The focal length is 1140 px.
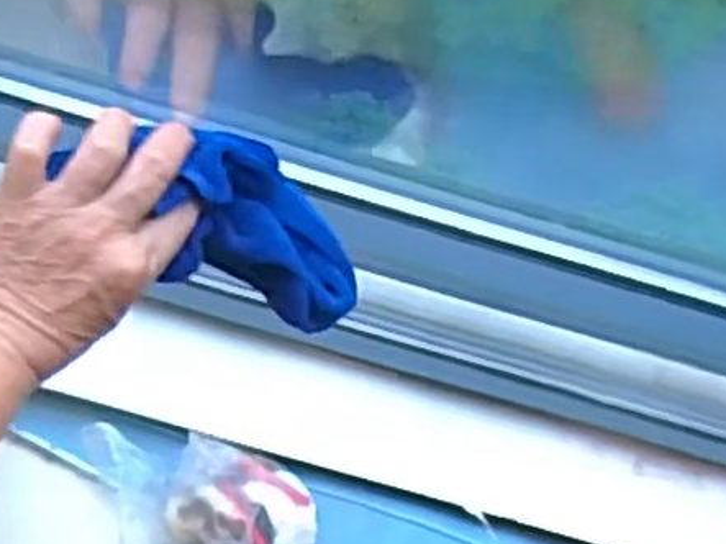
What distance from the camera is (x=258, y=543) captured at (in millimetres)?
1114

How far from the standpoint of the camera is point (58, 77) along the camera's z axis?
24.83 inches

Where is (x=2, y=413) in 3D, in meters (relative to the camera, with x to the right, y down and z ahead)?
(-0.158, 0.062, 0.500)

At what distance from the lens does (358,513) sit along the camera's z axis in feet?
3.801

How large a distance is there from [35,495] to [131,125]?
0.762 meters

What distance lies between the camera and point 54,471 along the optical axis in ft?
3.930

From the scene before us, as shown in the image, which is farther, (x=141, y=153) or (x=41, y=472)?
(x=41, y=472)

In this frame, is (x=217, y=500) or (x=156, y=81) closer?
(x=156, y=81)

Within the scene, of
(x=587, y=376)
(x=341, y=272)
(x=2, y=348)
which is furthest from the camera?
(x=587, y=376)

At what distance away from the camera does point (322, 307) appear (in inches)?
22.56

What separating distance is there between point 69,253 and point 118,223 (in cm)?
2.6

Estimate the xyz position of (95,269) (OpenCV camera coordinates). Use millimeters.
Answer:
(-119, -1, 507)

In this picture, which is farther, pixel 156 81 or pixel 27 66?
pixel 27 66

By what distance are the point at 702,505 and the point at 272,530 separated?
0.454 meters

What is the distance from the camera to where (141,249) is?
51.8 cm

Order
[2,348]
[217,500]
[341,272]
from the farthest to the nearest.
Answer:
[217,500], [341,272], [2,348]

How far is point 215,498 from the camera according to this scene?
3.670ft

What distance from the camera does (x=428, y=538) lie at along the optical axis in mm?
1161

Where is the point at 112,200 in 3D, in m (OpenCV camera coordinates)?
(-0.112, -0.032, 0.511)

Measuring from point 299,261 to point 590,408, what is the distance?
729 mm

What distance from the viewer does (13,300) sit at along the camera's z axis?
20.18 inches

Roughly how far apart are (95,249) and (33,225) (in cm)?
3.0
